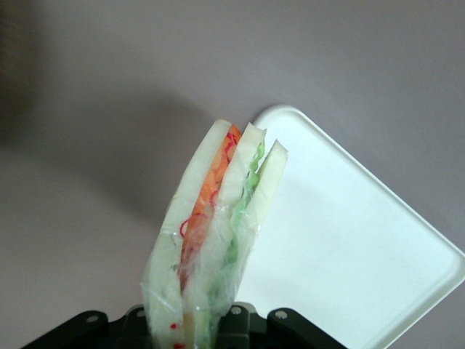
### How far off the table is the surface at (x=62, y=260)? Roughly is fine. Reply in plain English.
Measured up from the table, the surface at (x=62, y=260) is at 0 centimetres.

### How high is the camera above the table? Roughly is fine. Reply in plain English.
The camera is 32 centimetres above the table.

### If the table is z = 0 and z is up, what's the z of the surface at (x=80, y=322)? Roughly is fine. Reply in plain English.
The surface at (x=80, y=322) is 23 centimetres above the table.

